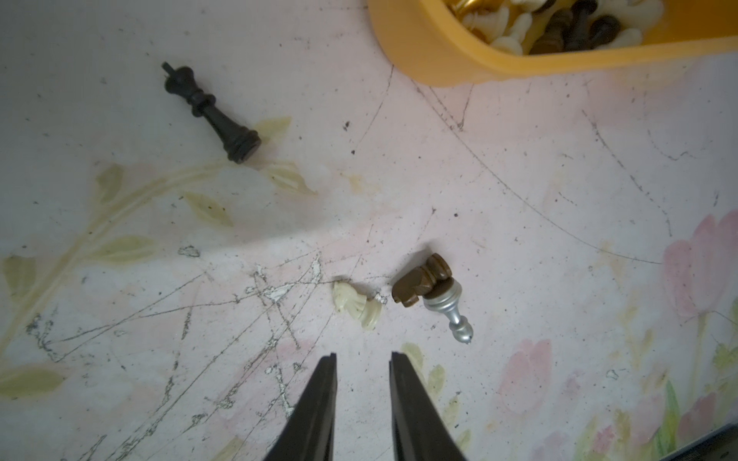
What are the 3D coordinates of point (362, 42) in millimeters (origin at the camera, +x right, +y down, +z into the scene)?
(-1, -91, 138)

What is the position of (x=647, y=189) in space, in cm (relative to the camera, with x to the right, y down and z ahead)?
(23.0, -2.7, 20.9)

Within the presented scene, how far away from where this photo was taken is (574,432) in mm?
243

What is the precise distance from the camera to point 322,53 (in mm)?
134

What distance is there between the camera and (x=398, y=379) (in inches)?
3.17

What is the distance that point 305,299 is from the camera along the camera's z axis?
0.16 m

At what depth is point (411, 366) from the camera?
0.09 metres

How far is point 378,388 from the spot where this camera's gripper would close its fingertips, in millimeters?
102

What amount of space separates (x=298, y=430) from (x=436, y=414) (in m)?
0.04

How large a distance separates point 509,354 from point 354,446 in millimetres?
134

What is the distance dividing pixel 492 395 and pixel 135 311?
9.90 inches

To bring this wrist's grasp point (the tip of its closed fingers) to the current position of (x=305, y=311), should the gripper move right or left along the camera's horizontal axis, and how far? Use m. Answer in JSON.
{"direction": "left", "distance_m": 0.036}

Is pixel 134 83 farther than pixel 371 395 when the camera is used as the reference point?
No

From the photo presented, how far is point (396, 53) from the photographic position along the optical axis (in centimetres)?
12.5

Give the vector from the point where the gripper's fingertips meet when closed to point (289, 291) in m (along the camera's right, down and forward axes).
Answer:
(-0.044, -0.014, 0.057)

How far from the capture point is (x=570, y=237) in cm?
19.9

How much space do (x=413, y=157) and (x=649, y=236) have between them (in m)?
0.23

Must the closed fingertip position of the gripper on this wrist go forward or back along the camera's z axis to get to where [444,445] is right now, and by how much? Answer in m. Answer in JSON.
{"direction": "back", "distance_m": 0.037}

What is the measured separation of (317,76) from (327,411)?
138mm

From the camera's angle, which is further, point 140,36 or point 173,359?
point 173,359

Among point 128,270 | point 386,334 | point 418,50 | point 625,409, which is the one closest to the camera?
point 418,50

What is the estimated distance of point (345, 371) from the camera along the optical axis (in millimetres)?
171

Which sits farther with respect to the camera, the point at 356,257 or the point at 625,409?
the point at 625,409

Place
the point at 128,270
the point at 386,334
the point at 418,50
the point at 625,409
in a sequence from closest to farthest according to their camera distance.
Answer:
the point at 418,50 → the point at 128,270 → the point at 386,334 → the point at 625,409

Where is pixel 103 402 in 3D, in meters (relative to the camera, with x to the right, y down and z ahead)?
(-0.141, 0.090, 0.139)

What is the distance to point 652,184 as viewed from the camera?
0.21 meters

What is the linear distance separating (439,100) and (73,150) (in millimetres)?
184
